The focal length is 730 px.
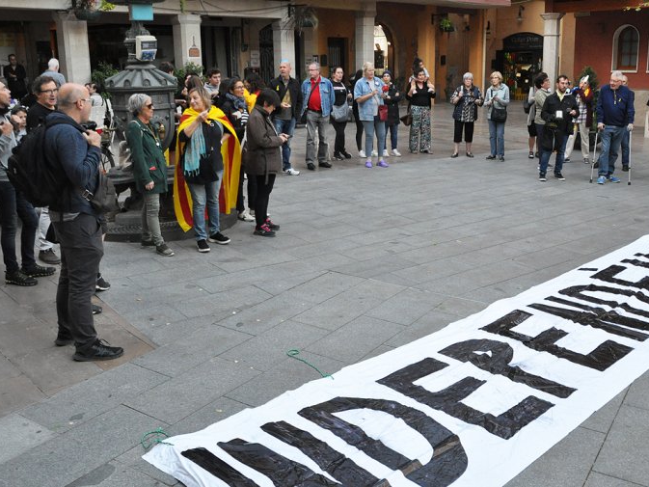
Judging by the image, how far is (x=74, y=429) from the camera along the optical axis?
432cm

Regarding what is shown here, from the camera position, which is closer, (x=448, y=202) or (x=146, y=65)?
(x=146, y=65)

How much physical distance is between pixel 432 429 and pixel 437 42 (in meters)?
27.9

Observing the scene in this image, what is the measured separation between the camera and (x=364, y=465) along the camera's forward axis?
12.4ft

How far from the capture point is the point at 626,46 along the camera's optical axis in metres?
23.5

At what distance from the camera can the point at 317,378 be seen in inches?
193

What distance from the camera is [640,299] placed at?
250 inches

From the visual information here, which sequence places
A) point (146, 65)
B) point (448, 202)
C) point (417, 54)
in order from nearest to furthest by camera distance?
point (146, 65)
point (448, 202)
point (417, 54)

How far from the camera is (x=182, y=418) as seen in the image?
14.5 ft

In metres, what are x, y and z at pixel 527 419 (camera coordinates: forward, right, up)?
(4.30, 1.20, -1.04)

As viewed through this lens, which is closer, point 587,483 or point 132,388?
point 587,483

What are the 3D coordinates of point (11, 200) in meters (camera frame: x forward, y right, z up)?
(6.75, -2.82, 0.39)

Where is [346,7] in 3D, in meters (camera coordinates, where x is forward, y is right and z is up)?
(24.51, 0.74, 7.89)

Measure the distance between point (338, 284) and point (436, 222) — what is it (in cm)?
293

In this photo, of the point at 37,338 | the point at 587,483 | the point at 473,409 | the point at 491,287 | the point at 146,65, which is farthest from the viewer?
the point at 146,65

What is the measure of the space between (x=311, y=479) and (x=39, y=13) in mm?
18933

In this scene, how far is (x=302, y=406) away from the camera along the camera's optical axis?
14.4 feet

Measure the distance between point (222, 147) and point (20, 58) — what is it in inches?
551

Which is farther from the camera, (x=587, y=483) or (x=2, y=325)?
(x=2, y=325)

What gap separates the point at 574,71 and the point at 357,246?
1964cm

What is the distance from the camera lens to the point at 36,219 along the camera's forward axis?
697cm

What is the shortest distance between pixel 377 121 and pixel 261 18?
1016cm

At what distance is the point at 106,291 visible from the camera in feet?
22.0
